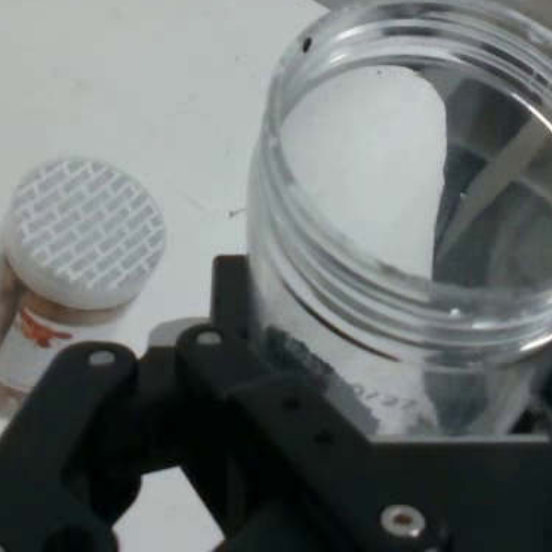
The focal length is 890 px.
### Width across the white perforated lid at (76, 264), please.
6.1cm

